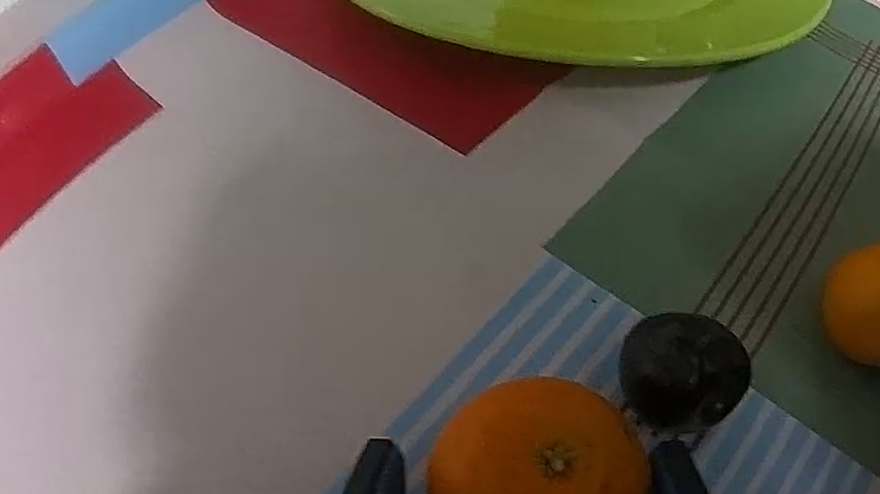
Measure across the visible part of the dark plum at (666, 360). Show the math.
True span ~ 2.8 cm
Opposite edges: (632, 327), (725, 419)
Apparent span = sqrt((725 - 632)**2 + (419 - 327)**2) = 131 px
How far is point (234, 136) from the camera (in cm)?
18.4
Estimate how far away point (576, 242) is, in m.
0.165
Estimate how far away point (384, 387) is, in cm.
14.1
